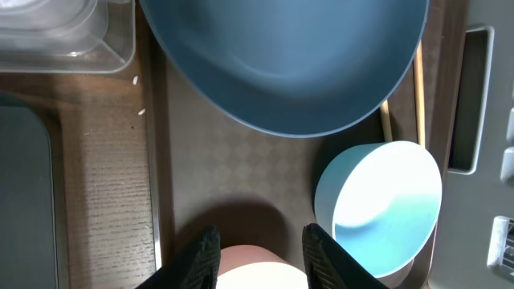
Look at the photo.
Operator: If the hand keeps moving straight where it points, how far until the fingertips are level with the brown serving tray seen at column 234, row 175, in centimetres? Leave out the unit.
Robot: 10.8
Operator: distance left right from fingers to the brown serving tray, in centimetres?
Robot: 1.9 to the left
